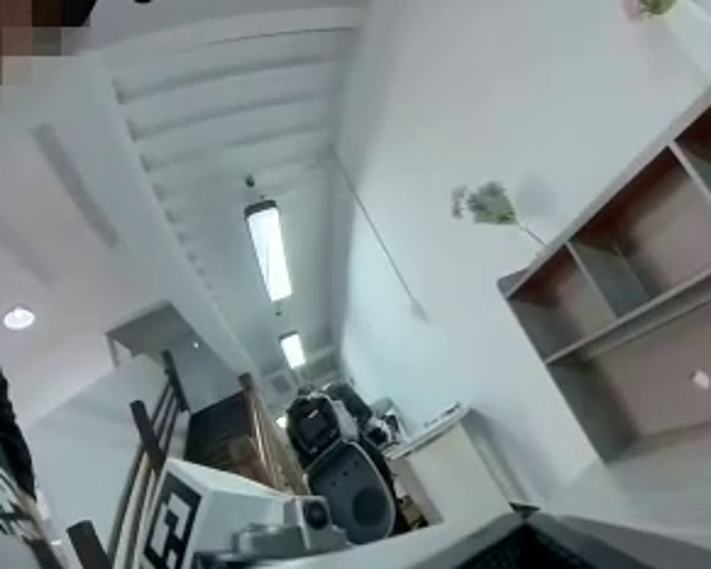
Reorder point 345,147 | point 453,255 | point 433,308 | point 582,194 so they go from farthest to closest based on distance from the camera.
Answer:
point 345,147
point 433,308
point 453,255
point 582,194

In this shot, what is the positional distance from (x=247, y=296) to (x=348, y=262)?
117.3cm

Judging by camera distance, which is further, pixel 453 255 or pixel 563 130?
pixel 453 255

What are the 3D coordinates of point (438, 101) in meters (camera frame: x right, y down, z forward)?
(0.238, -0.627, 1.215)

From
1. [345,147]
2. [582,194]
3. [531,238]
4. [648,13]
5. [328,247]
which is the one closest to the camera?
[648,13]

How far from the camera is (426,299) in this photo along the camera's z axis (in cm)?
178.3

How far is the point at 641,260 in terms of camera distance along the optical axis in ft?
1.970

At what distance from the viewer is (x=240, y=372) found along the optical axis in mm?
4314

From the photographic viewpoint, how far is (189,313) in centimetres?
309.7

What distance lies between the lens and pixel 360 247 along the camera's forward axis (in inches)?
99.80

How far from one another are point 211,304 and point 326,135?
1628 mm

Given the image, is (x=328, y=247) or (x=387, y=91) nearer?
(x=387, y=91)

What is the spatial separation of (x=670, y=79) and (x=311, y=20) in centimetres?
153.2

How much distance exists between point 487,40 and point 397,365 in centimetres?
216.1

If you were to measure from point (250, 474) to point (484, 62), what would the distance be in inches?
95.11

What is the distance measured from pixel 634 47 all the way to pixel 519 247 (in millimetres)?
624

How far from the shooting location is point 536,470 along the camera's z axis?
131.4 centimetres

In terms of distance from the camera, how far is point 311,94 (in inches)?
82.56

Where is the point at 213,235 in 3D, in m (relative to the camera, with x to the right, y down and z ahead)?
(-0.993, -0.341, 2.793)

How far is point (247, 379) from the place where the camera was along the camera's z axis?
14.172 feet

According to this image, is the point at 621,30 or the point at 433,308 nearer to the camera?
the point at 621,30

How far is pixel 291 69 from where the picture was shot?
1917mm

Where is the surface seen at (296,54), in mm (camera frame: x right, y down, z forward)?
(-359, -1115, 1845)
